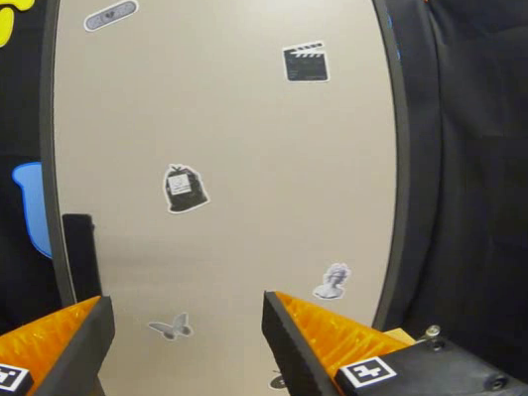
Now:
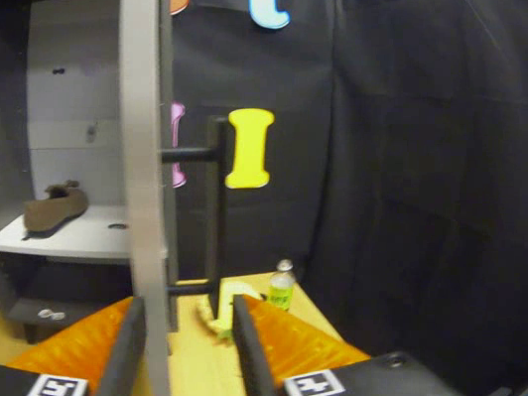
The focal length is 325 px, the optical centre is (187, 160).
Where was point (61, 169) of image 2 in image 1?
hidden
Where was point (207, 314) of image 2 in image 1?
hidden
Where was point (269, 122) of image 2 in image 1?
hidden
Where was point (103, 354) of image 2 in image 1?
on the gripper
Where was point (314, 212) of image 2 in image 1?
[424, 264]
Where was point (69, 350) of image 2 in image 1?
on the gripper
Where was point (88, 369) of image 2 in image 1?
on the gripper
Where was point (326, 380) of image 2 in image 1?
on the gripper
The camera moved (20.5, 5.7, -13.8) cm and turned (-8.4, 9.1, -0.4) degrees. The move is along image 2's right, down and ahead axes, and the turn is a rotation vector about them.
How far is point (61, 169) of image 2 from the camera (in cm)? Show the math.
Match in image 1: hidden, so can't triangulate
Depth ≈ 78.9 cm
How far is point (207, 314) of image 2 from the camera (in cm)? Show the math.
Match in image 1: hidden, so can't triangulate
Depth ≈ 77.3 cm
